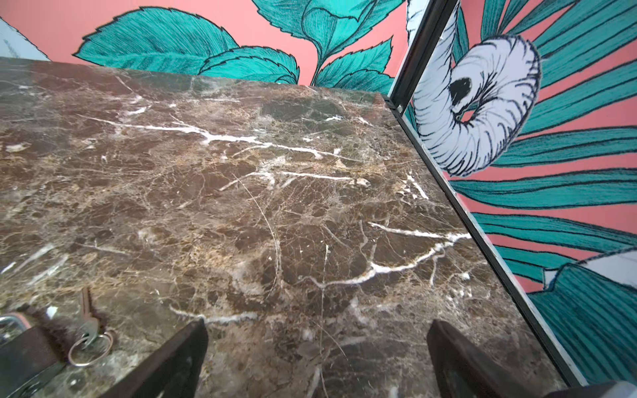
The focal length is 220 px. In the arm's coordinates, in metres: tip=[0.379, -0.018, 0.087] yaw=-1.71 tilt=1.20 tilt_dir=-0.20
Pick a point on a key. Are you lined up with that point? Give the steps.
Key: at (88, 319)
Where the gripper would land if lowered vertically: (295, 365)
Offset right in the picture: about -0.136 m
Offset up in the picture: about 0.020 m
Picture right, in the arm's axes = (cos(yaw), sin(yaw)) = (cos(-1.71), sin(-1.71)) = (-0.139, -0.990)
Picture up, in the arm's axes = (-sin(yaw), cos(yaw)) = (0.990, -0.139)
Move = offset right * picture right + offset up * picture up = -0.136 * (-0.139, -0.990) + 0.020 * (0.990, -0.139) = (0.039, 0.132) m
Goal = tip + move = (0.379, -0.018) + (0.039, 0.132) = (0.418, 0.114) m
Length of the move = sqrt(0.039^2 + 0.132^2) = 0.138 m
Lined up (within 0.02 m)? 0.138 >= 0.02, so no
